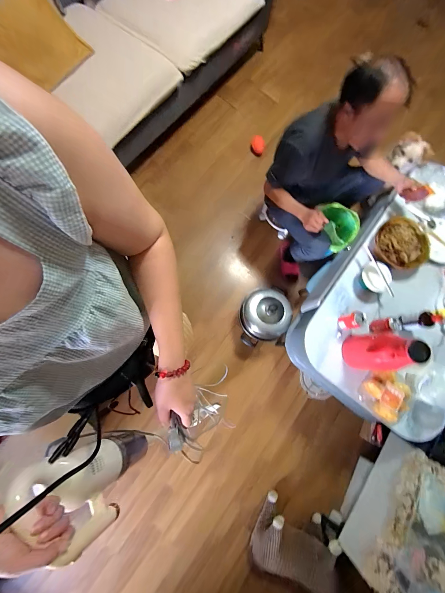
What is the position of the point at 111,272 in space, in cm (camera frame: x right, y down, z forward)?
(-14.5, -3.1, 33.0)

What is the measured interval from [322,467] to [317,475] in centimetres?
5.4

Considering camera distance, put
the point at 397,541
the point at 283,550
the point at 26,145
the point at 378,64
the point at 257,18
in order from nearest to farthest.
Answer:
the point at 26,145, the point at 378,64, the point at 397,541, the point at 283,550, the point at 257,18

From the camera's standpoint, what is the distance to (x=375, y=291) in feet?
3.56

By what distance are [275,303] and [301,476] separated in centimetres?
108.3

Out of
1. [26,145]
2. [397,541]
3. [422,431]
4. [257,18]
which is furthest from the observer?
[257,18]

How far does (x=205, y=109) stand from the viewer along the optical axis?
181.5cm

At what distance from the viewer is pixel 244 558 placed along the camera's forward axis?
4.421 feet

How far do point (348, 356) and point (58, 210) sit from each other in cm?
108.4

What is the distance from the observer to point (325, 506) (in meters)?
1.36

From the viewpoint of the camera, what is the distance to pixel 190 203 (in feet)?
5.67

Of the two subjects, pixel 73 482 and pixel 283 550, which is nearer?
pixel 73 482

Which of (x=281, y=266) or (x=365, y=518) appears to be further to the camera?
(x=281, y=266)

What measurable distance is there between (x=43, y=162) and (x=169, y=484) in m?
1.78

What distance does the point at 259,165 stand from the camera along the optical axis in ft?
5.74

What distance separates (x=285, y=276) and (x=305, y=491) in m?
1.27

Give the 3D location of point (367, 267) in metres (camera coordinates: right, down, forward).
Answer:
(0.654, -0.129, 1.134)

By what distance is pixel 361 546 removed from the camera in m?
1.05

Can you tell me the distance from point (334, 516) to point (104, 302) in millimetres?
1667

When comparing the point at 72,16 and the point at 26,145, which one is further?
the point at 72,16

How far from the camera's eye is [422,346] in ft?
2.54

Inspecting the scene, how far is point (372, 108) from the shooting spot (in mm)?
864

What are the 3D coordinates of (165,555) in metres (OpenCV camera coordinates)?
(-0.331, 1.505, 1.466)
